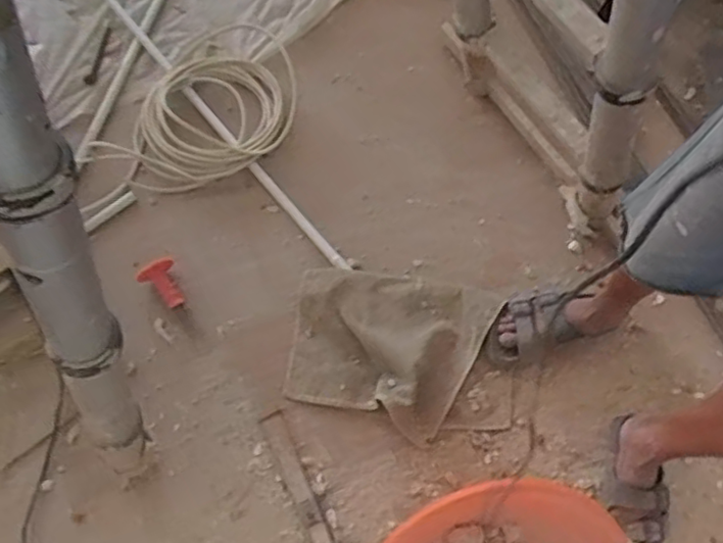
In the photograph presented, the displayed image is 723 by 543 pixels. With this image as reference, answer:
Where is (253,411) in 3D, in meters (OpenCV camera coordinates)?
(-0.197, 0.256, 1.187)

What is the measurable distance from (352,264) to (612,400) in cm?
54.3

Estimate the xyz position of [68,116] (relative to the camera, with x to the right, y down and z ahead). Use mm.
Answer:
(-653, -346, 1452)

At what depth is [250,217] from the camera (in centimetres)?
131.9

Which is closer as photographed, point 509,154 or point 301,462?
point 301,462

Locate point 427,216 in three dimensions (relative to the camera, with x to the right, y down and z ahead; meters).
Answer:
(0.133, -0.111, 1.317)

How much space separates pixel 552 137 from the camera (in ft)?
3.623

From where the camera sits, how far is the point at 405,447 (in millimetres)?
1140

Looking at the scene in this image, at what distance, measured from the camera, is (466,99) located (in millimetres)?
1444

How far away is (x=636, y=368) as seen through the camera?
119.5 cm

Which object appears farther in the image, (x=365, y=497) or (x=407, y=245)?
(x=407, y=245)

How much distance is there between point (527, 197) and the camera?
1350 mm

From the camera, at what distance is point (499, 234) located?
51.64 inches

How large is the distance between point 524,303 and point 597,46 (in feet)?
1.667

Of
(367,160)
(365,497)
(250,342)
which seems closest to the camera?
(365,497)

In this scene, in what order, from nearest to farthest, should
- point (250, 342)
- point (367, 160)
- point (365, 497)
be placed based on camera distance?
point (365, 497) < point (250, 342) < point (367, 160)

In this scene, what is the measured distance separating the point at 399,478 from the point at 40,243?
79.9 cm

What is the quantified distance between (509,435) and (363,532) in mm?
304

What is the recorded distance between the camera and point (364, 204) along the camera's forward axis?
52.87 inches

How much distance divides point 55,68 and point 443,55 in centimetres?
87.3

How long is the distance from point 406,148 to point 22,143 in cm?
106.2

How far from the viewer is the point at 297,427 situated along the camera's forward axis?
1170mm

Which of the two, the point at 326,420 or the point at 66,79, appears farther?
the point at 66,79
